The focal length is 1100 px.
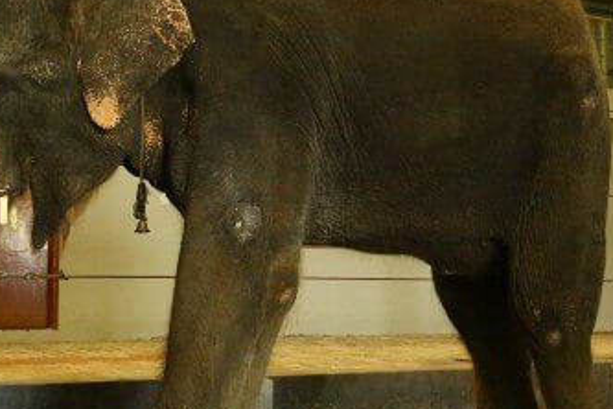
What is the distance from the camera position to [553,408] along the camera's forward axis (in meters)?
4.47

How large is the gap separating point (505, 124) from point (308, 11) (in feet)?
3.01

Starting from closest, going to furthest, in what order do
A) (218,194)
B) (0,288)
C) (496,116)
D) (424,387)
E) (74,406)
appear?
(218,194) < (496,116) < (74,406) < (424,387) < (0,288)

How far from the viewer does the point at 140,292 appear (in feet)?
36.4

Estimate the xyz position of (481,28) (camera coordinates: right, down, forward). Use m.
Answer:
(0.69, -0.69, 4.36)

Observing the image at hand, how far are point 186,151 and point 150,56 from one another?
38 cm

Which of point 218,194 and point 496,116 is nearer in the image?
point 218,194

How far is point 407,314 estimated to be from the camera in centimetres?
1286

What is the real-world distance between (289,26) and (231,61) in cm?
29

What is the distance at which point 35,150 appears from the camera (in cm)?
396

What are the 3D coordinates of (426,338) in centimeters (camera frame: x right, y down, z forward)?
(132, 147, 1227)

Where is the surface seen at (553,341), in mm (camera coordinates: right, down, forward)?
(972, 540, 4399)

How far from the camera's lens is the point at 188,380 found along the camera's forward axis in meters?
3.60

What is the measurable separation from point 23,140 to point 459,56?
5.57 ft

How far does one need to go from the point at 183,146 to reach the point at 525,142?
1393mm

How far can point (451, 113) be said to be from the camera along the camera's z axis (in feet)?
14.1

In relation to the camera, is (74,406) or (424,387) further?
(424,387)

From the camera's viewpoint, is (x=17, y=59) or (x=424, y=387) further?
(x=424, y=387)

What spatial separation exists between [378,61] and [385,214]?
594 millimetres

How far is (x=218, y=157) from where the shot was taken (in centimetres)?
373

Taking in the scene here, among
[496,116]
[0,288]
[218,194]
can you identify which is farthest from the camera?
[0,288]

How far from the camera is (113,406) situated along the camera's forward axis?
6.27 metres

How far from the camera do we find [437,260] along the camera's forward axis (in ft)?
14.8
